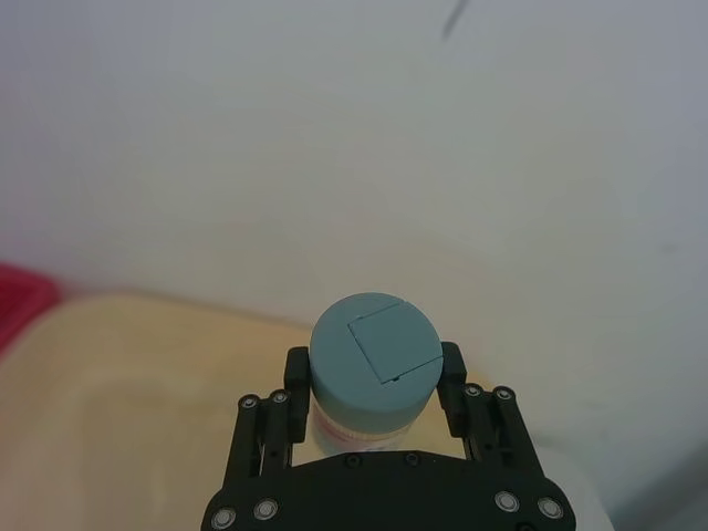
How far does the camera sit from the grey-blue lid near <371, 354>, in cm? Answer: 15.3 centimetres
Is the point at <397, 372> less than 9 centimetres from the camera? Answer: no
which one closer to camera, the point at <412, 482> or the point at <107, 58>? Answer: the point at <412, 482>
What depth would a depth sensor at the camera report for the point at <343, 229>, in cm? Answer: 30.0 centimetres
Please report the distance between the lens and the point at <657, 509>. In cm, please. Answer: 49.4 centimetres
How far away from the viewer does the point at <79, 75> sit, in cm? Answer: 24.6 centimetres
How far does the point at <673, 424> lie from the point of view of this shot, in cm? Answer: 42.2 centimetres
